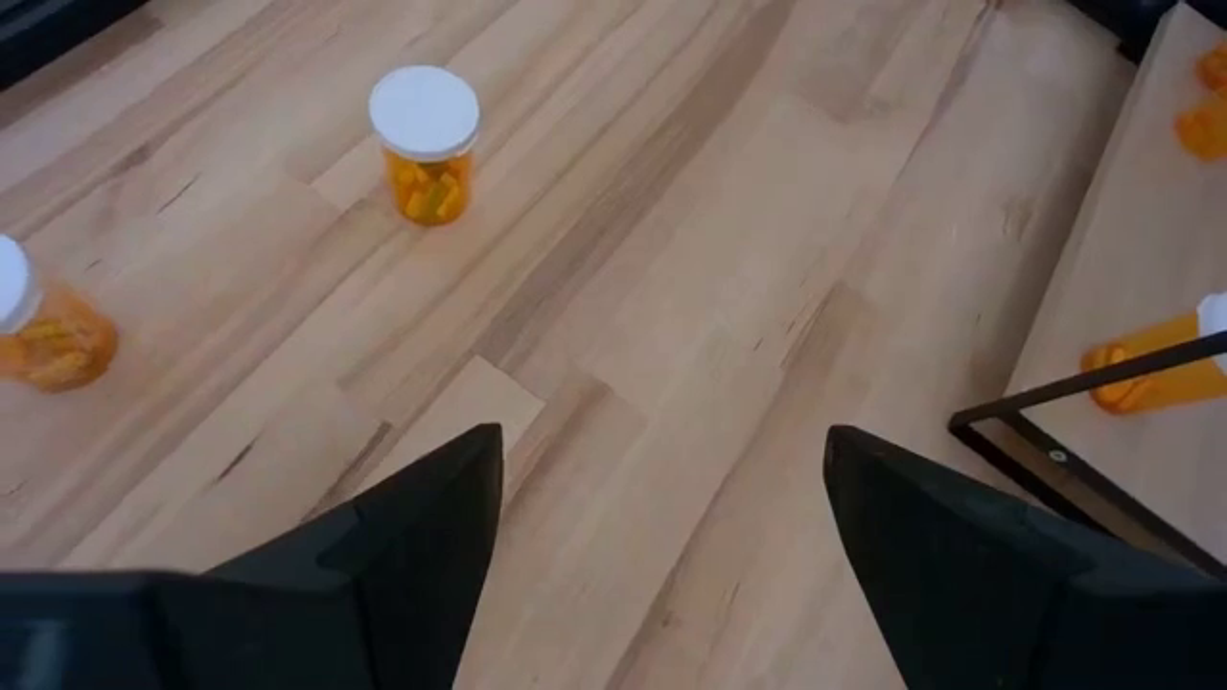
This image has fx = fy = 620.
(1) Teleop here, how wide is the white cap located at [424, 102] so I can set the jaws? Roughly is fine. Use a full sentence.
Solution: The width across the white cap located at [424, 102] works out to 4 centimetres.
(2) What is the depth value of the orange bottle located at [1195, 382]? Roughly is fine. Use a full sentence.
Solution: Along the camera's viewing axis, the orange bottle located at [1195, 382] is 29 centimetres out.
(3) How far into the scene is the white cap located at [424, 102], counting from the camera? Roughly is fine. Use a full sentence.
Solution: From the viewpoint of this photo, the white cap located at [424, 102] is 26 centimetres away.
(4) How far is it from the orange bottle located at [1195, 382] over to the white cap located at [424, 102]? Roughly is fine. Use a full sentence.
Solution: Measured point to point, the orange bottle located at [1195, 382] and the white cap located at [424, 102] are 37 centimetres apart.
